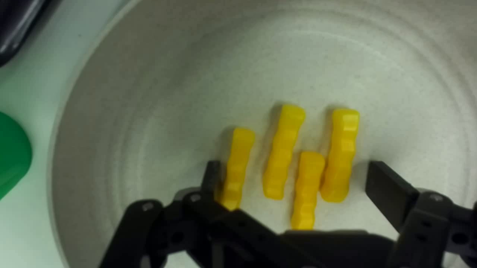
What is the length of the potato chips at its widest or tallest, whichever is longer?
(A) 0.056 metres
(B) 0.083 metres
(A) 0.056 metres
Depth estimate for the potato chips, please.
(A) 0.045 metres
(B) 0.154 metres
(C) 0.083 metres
(B) 0.154 metres
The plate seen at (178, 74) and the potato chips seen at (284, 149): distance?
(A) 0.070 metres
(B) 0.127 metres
(A) 0.070 metres
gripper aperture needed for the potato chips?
0.013 metres
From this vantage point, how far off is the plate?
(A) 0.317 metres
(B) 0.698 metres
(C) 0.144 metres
(C) 0.144 metres
